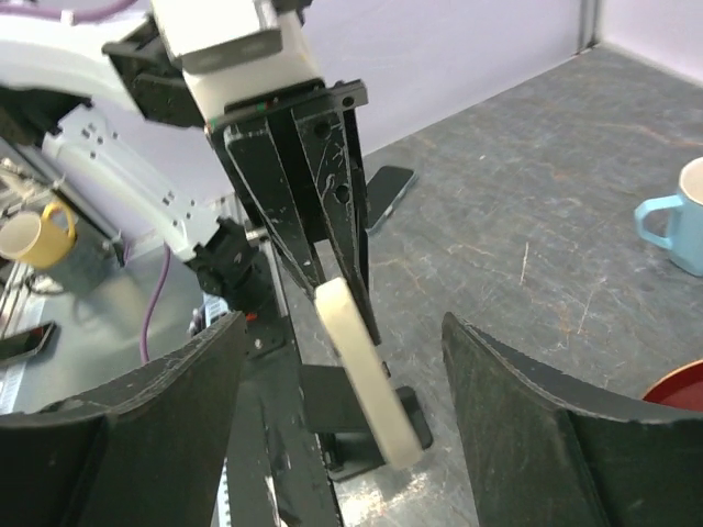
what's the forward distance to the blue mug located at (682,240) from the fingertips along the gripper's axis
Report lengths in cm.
21.7
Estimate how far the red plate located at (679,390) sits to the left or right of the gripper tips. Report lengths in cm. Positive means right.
30.8
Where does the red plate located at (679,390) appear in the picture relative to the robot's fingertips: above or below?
Below.
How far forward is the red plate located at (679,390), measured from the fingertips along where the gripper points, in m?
0.084
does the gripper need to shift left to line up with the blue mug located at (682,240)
No.
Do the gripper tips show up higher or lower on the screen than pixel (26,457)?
Higher.
